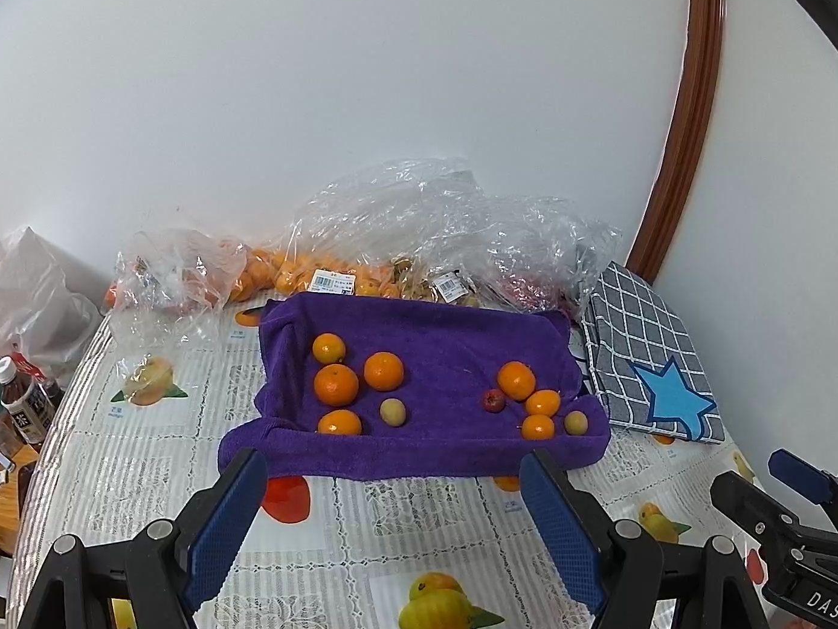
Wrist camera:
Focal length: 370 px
**Question:** Determine the bigger item in real life: the purple towel seen at (x=452, y=349) or the orange seen at (x=385, y=368).
**Answer:** The purple towel

**Question:** To reach the purple towel seen at (x=452, y=349), which way would the grey checked cloth seen at (x=629, y=325) need to slide across the image, right or left?
**Answer:** Left

**Question:** Compared with the purple towel seen at (x=452, y=349), which side is the blue star on in the image, left or right?
**Answer:** Right

**Question:** The spot occupied by the orange seen at (x=385, y=368) is where the blue star seen at (x=673, y=401) needs to end up; what move in the camera's left/right, up/down and forward/back directions gets it there? [inches] Roughly is fine.
**Answer:** Left: 15 in; up: 2 in; back: 1 in

